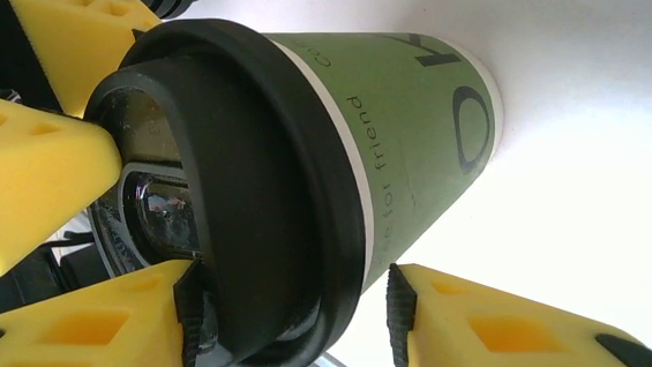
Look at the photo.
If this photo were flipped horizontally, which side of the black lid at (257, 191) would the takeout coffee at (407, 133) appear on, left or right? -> Left
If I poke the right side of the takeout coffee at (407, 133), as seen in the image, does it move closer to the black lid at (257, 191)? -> Yes
